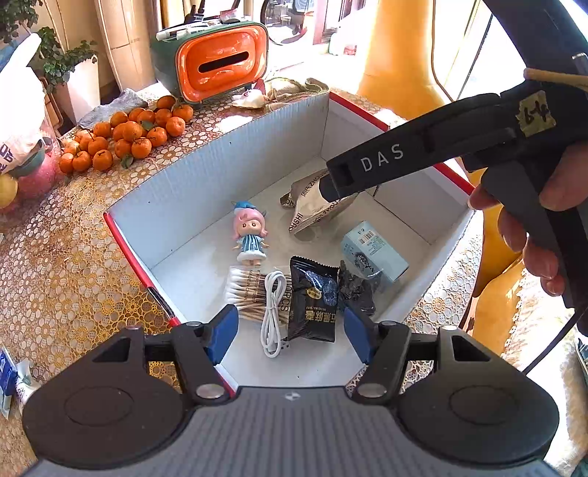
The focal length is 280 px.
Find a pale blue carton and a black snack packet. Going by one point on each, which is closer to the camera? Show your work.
Pale blue carton: pixel (373, 250), depth ≈ 26.9 cm
Black snack packet: pixel (312, 299), depth ≈ 22.3 cm
Depths: 22.3 < 26.9
Answer: black snack packet
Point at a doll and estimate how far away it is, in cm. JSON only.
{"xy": [250, 235], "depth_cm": 27.9}
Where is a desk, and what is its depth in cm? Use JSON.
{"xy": [66, 257], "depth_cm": 27.5}
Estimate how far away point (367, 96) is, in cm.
61.6
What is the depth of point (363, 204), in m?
0.339
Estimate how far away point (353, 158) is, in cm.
12.6
